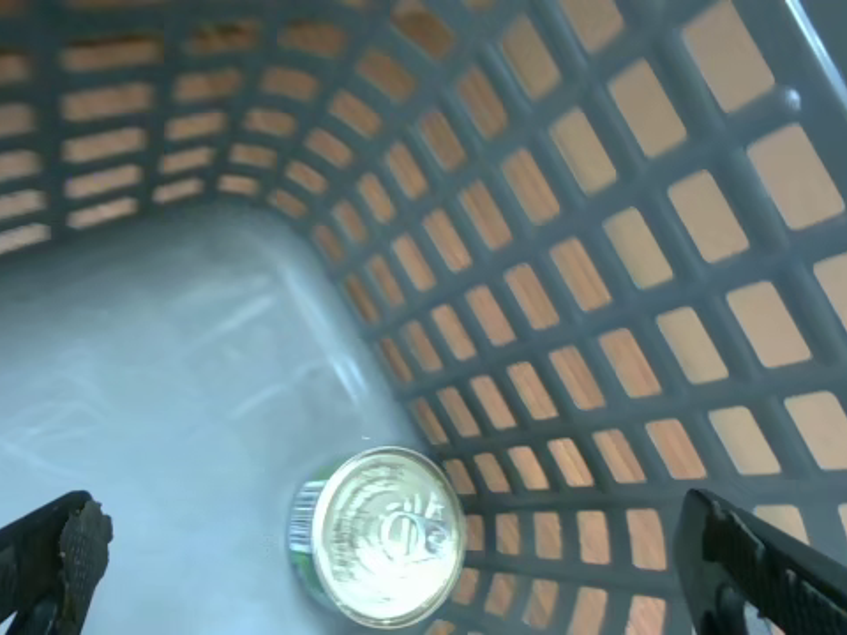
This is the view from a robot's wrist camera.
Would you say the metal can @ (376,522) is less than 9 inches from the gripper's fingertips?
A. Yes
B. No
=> A. Yes
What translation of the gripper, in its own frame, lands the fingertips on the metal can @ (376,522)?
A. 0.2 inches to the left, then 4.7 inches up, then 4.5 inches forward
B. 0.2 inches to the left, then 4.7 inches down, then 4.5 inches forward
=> B. 0.2 inches to the left, then 4.7 inches down, then 4.5 inches forward
